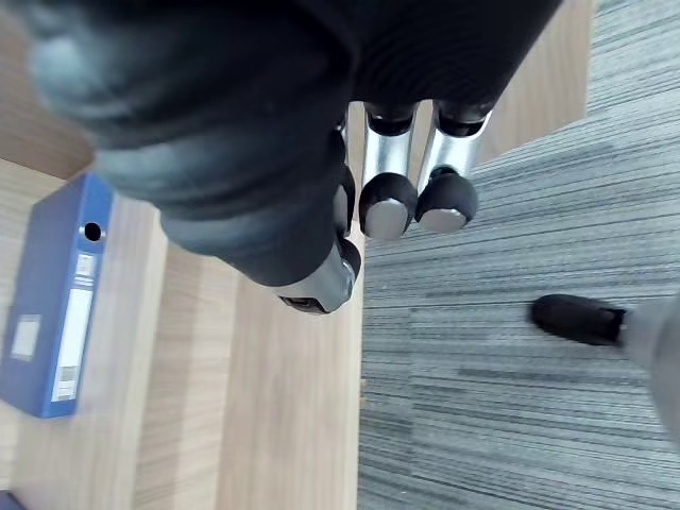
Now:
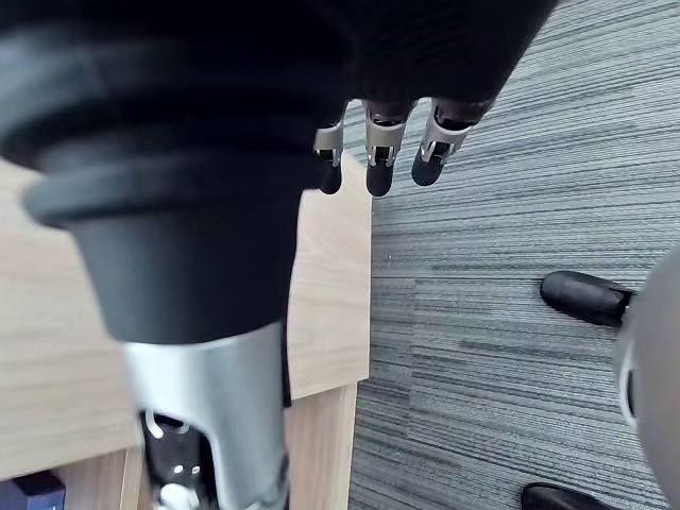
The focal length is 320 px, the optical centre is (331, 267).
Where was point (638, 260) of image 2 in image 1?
[627, 277]
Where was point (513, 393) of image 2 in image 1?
[516, 421]
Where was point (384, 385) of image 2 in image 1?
[385, 419]
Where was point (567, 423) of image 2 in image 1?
[573, 450]
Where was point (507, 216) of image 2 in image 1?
[494, 241]
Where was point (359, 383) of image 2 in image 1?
[360, 418]
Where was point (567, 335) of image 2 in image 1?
[564, 357]
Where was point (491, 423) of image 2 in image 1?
[496, 454]
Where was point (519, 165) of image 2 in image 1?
[501, 192]
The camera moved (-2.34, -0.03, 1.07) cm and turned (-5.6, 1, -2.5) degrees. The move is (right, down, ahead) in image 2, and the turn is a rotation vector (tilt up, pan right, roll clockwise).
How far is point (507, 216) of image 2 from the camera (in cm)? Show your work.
In image 1: (494, 241)
Lens distortion: small
Without the rotation = (494, 241) rotated by (5.6, -1, 2.5) degrees = (491, 217)
Disparity in x = 491 − 507 = -16 px
Pixels from centre = 491 − 331 = 160 px
Depth = (focal length × move right − pixels from centre × move ahead) / disparity = (320 × (-2.34) − 160 × 1.07) / (-16) = (-748.8 − 171.2) / (-16) = -920 / (-16) = 57.5 cm
